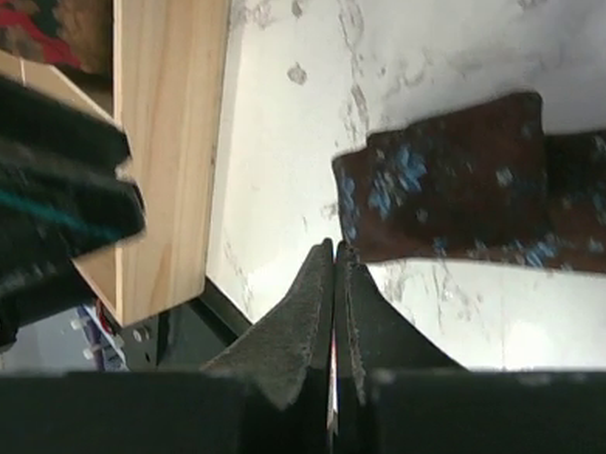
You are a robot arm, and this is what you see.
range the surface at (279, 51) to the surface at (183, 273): 14.2 centimeters
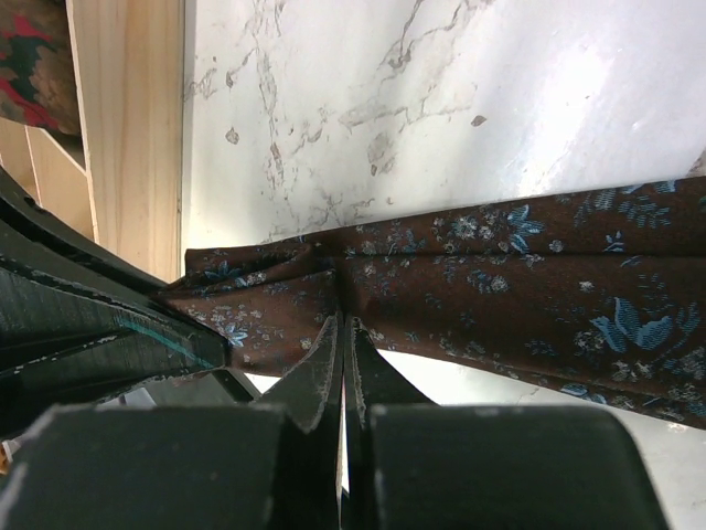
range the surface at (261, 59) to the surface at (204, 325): 11.1 centimeters
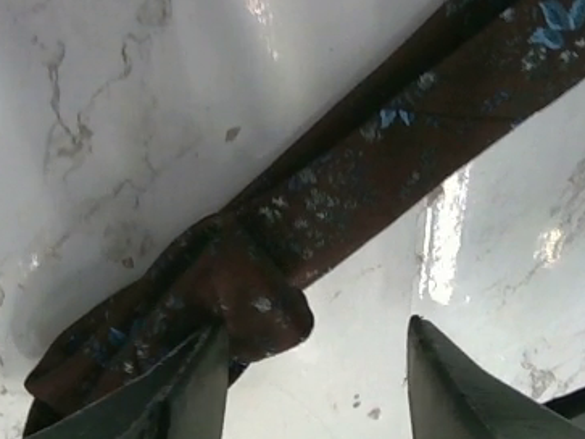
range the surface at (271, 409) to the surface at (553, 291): 11.4 centimeters
